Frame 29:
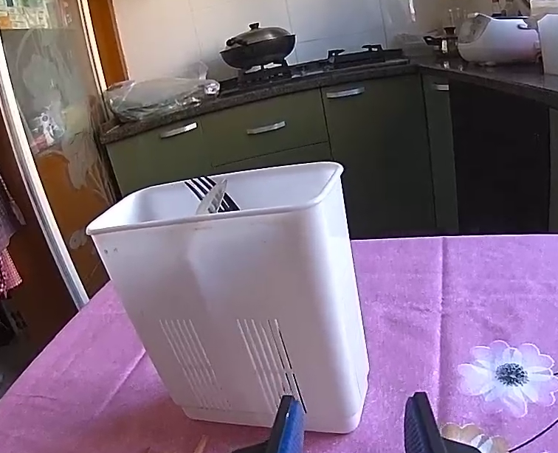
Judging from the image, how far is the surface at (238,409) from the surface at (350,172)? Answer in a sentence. They're about 1.60 metres apart.
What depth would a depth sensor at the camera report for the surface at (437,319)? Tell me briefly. Estimated at 0.34 metres.
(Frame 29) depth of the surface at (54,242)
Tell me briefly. 1.24 metres.
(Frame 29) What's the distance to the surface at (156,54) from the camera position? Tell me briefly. 2.10 metres or so.
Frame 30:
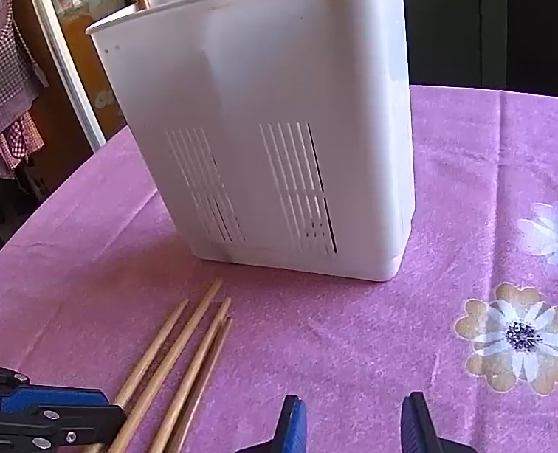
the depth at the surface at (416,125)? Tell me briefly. Around 0.36 metres.
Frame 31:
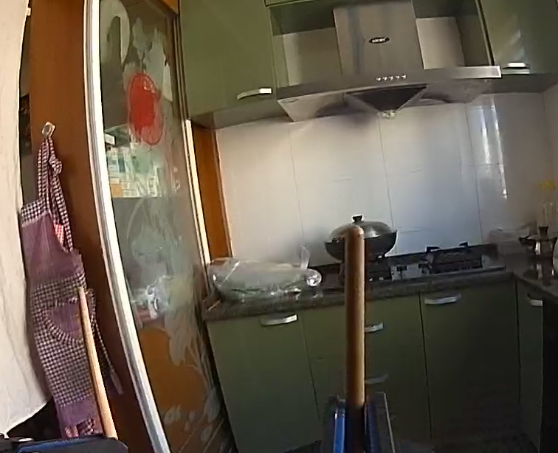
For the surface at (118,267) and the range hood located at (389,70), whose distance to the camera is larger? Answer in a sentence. The range hood located at (389,70) is farther.
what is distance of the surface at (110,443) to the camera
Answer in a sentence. I'd say 0.19 metres.
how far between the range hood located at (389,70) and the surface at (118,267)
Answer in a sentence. The distance is about 1.36 metres.
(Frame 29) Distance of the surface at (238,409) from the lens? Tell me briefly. 0.28 metres.
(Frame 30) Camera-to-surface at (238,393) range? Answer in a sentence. Its depth is about 0.20 metres.
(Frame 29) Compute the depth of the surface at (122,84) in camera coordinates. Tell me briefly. Looks like 1.81 metres.
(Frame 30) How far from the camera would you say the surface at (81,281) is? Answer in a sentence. The camera is 0.30 metres from the surface at (81,281).
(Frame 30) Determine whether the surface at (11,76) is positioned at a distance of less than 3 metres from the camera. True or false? True.
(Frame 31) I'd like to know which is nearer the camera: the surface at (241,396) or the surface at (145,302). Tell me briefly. Looks like the surface at (145,302).
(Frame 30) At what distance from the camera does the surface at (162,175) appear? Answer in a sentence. I'd say 0.24 metres.
